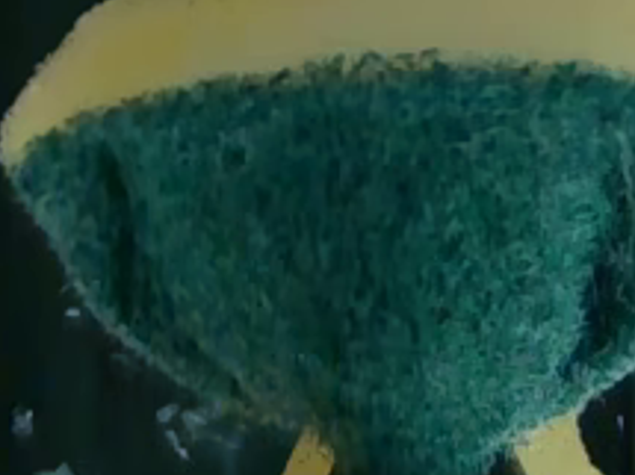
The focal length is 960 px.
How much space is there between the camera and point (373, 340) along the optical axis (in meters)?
0.072

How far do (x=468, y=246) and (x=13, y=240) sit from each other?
0.202m

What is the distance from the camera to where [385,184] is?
67mm

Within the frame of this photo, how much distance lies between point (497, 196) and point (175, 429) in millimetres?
205

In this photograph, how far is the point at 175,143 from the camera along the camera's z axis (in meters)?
0.069

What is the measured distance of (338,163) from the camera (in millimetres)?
67

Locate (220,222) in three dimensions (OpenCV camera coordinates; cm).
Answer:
(-0.7, -0.1, 7.2)

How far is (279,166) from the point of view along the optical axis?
2.69 inches

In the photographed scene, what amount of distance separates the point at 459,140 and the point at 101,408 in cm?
20.9

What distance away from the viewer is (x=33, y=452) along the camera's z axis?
0.853ft

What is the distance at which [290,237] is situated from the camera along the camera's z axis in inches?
2.78

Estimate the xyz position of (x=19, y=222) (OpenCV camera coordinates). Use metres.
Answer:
(-0.073, -0.004, 0.251)

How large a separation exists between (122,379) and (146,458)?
0.022m

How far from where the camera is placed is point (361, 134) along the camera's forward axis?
0.216ft

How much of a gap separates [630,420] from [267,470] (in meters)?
0.096

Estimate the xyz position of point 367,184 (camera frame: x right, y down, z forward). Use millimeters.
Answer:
(4, -4, 67)

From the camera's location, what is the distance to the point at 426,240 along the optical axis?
0.068 metres
